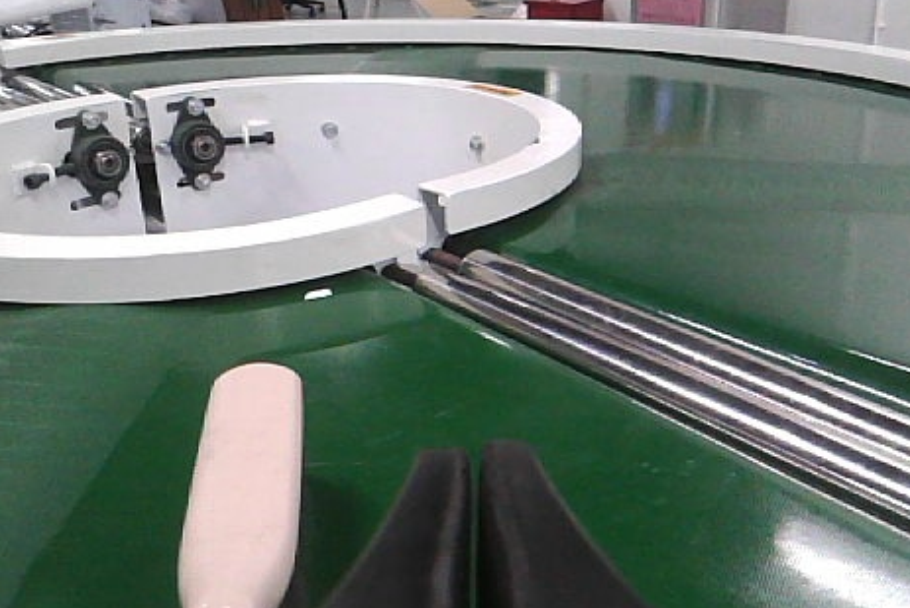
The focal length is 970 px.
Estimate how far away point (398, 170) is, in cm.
114.2
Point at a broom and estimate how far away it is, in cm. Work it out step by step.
Pixel: (240, 522)
Edge pixels: (179, 555), (291, 576)
Size in pixels = sqrt((291 - 179)**2 + (576 - 555)**2) = 114 px
Physical size ~ 3.8 cm
Distance from the camera = focal length * physical size / size in pixels = 970 * 3.8 / 114 = 32.3 cm
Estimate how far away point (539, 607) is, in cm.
8.0
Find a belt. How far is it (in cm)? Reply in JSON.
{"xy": [724, 286], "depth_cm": 64.6}
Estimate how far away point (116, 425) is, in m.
0.49
